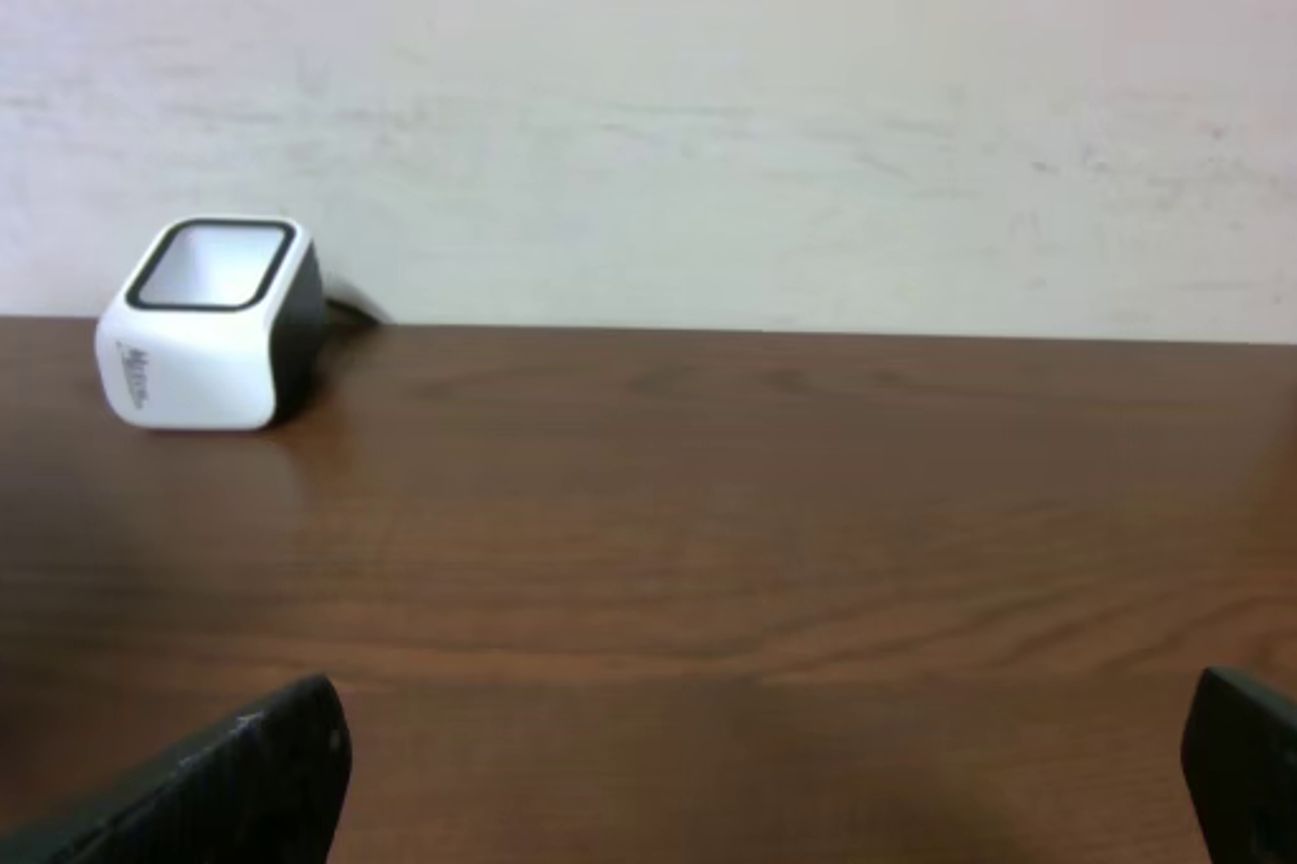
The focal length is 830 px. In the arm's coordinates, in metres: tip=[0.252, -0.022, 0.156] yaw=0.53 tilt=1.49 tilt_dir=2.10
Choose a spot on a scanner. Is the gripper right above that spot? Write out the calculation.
Scanner: at (201, 325)
Spot straight below the gripper: below the picture
Offset right in the picture ≈ -0.280 m
Offset up in the picture ≈ 0.322 m
Picture right, in the arm's axes = (cos(yaw), sin(yaw)) = (cos(0.53), sin(0.53)) = (0.863, 0.506)
Picture up, in the arm's axes = (-sin(yaw), cos(yaw)) = (-0.506, 0.863)
Move = offset right × picture right + offset up × picture up = -0.280 × (0.863, 0.506) + 0.322 × (-0.506, 0.863) = (-0.405, 0.136) m
New position = tip + move = (0.252, -0.022) + (-0.405, 0.136) = (-0.153, 0.114) m
Distance to move = √((-0.405)² + 0.136²) = 0.427 m
Lined up (within 0.02 m)? 0.427 ≥ 0.02, so no
